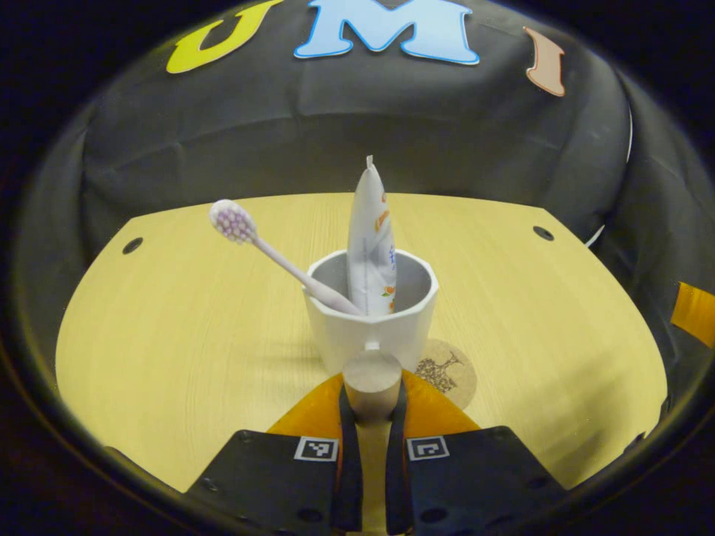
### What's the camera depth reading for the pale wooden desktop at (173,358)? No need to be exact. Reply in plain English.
The picture puts the pale wooden desktop at (173,358) at a depth of 203 mm.

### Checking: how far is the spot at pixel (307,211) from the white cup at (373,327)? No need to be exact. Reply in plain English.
The distance of the spot at pixel (307,211) from the white cup at (373,327) is about 412 mm.

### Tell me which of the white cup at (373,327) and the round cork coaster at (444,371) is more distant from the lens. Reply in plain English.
Seen from the camera, of the white cup at (373,327) and the round cork coaster at (444,371) the further one is the round cork coaster.

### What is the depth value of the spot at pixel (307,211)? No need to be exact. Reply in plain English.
From the look of it, the spot at pixel (307,211) is 477 mm from the camera.

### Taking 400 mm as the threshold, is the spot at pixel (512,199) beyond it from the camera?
yes

